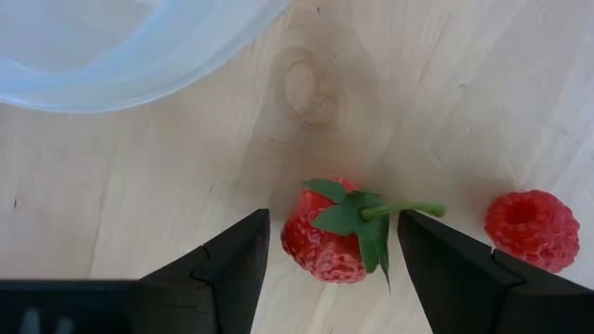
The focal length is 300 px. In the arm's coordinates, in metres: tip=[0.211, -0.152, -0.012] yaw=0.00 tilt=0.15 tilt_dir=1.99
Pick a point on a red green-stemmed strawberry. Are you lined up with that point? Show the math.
Red green-stemmed strawberry: pixel (327, 235)
Spot straight below the gripper: (327, 222)
Gap right in the picture ≈ 0.000 m
Gap up in the picture ≈ 0.003 m
Picture right, in the arm's axes = (cos(yaw), sin(yaw)) = (cos(0.00), sin(0.00)) = (1.000, 0.000)
Picture up, in the arm's axes = (-sin(yaw), cos(yaw)) = (0.000, 1.000)
Move = gap right × picture right + gap up × picture up = 0.000 × (1.000, 0.000) + 0.003 × (0.000, 1.000) = (0.000, 0.003) m
New position = tip + move = (0.211, -0.152) + (0.000, 0.003) = (0.211, -0.149) m
Length of the move = √(0.000² + 0.003²) = 0.003 m
Lined up (within 0.02 m)? 0.003 < 0.02, so yes
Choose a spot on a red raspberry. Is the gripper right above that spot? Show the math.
Red raspberry: pixel (532, 230)
Spot straight below the gripper: (327, 222)
Gap right in the picture ≈ 0.061 m
Gap up in the picture ≈ 0.005 m, ignoring height (the point only appears below the landing spot because of the viewpoint)
Picture right, in the arm's axes = (cos(yaw), sin(yaw)) = (cos(0.00), sin(0.00)) = (1.000, 0.000)
Picture up, in the arm's axes = (-sin(yaw), cos(yaw)) = (0.000, 1.000)
Move = gap right × picture right + gap up × picture up = 0.061 × (1.000, 0.000) + 0.005 × (0.000, 1.000) = (0.061, 0.005) m
New position = tip + move = (0.211, -0.152) + (0.061, 0.005) = (0.272, -0.147) m
Length of the move = √(0.061² + 0.005²) = 0.061 m
Lined up (within 0.02 m)? 0.061 ≥ 0.02, so no
